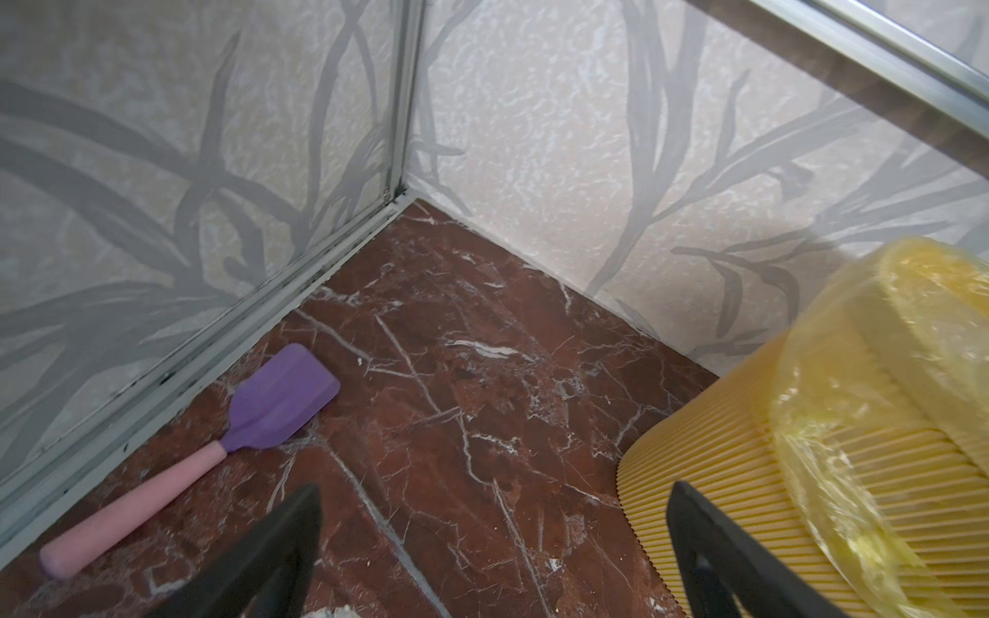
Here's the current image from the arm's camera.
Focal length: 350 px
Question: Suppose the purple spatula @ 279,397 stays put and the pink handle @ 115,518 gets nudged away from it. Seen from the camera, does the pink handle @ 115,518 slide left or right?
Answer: Left

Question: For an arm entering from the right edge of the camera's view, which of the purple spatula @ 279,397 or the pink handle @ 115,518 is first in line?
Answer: The purple spatula

